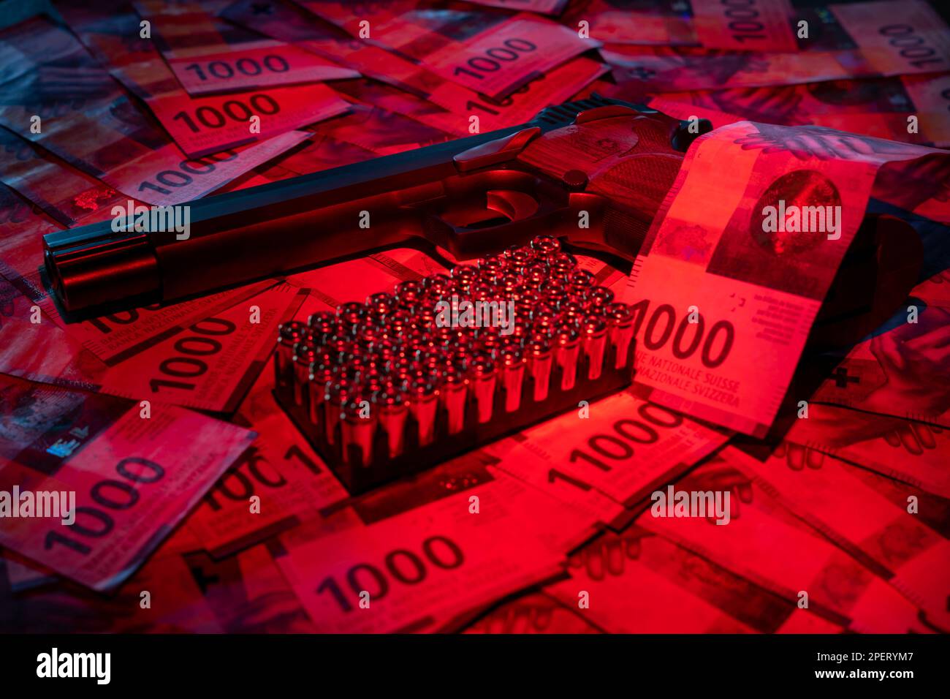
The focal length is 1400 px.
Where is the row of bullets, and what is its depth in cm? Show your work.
Location: (451, 359)
Edge pixels: (278, 390), (625, 304)
Apparent size = √((625 - 278)² + (390 - 304)²) = 357 px
Physical size ≈ 10.4 cm
Depth = focal length · physical size / apparent size = 1400 · 10.4 / 357 = 40.8 cm
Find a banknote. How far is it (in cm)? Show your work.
Location: (431, 560)
Edge pixels: (297, 594), (582, 520)
Apparent size = √((582 - 297)² + (594 - 520)²) = 294 px
Physical size ≈ 7.7 cm
Depth = focal length · physical size / apparent size = 1400 · 7.7 / 294 = 36.7 cm
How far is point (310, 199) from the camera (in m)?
0.474
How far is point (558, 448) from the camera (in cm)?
40.7
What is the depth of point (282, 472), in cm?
39.4
